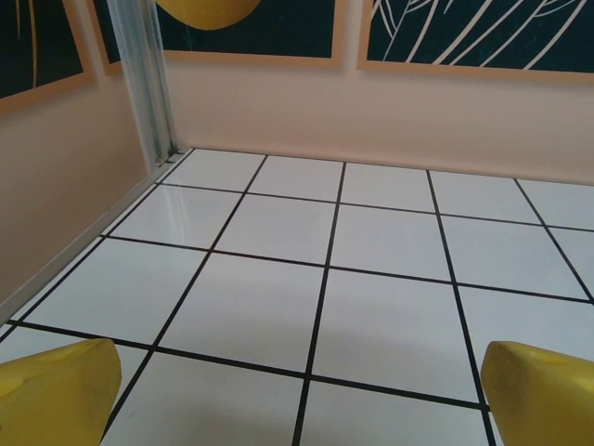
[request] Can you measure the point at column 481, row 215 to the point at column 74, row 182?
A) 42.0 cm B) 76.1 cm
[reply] A
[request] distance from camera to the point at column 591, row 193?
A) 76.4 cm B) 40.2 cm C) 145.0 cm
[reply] B
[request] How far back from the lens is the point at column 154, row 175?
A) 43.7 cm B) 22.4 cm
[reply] A
